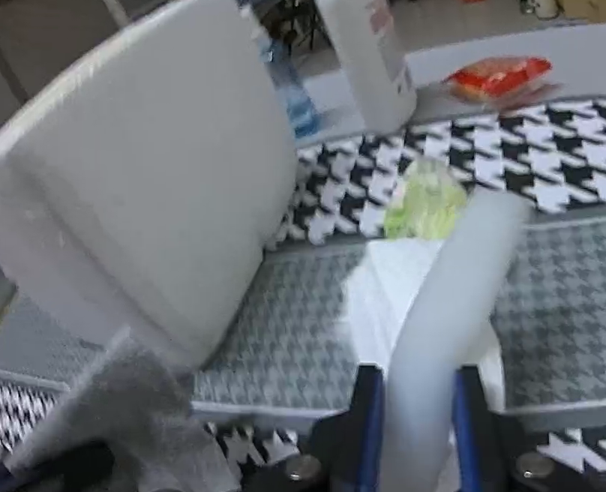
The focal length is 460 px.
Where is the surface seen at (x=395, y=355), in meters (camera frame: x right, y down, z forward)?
(0.025, 0.030, 0.123)

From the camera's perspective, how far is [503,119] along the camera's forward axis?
0.300 meters

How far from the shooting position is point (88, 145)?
188mm

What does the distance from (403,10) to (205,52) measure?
11.413 ft

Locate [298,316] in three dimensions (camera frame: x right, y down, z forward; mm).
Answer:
(-3, 38, 250)

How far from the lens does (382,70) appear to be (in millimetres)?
312

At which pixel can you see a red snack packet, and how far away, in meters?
[498,77], 0.301 meters

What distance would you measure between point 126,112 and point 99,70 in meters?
0.025

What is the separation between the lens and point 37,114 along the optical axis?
0.166m

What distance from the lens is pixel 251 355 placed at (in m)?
0.246

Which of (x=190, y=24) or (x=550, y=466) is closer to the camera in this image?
(x=550, y=466)

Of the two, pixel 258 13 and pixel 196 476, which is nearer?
pixel 196 476

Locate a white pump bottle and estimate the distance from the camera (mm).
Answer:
(363, 43), 298 mm

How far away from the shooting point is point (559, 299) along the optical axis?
183 mm

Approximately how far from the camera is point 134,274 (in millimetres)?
212

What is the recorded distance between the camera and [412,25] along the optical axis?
2.790m

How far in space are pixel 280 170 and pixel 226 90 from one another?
2.86 inches

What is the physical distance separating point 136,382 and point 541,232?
0.200m

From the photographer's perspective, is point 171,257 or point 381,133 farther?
point 381,133
